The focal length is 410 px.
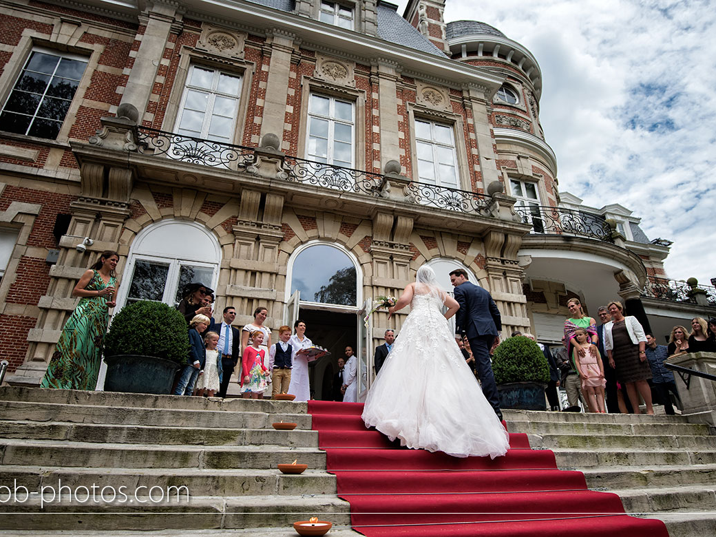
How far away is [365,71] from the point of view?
12.4 metres

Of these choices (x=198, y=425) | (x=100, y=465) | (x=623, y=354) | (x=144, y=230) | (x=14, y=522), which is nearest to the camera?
(x=14, y=522)

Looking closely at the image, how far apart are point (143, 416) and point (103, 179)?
21.0 ft

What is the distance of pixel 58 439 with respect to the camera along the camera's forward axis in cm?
336

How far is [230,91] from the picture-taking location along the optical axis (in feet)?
36.1

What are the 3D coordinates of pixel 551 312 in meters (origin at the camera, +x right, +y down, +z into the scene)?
(6.12, 1.38, 12.78)

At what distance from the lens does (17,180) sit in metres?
8.69

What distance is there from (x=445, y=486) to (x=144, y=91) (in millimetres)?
10459

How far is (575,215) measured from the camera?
11865mm

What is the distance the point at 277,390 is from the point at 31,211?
20.6 ft

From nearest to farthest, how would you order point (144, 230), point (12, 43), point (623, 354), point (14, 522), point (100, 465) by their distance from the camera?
1. point (14, 522)
2. point (100, 465)
3. point (623, 354)
4. point (144, 230)
5. point (12, 43)

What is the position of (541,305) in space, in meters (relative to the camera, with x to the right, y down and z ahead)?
(5.81, 1.16, 12.78)

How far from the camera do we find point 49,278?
26.4 ft

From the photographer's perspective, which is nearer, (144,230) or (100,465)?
(100,465)

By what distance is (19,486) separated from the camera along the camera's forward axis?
262 centimetres

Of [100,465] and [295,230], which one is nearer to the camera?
[100,465]

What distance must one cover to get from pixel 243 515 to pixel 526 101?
18.3m

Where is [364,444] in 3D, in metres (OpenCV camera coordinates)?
(0.07, 1.67, 3.92)

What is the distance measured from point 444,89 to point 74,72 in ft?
33.1

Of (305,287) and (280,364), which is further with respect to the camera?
(305,287)

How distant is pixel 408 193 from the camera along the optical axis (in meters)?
10.3

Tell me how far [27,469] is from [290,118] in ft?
31.5

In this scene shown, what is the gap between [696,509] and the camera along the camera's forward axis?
11.0 ft
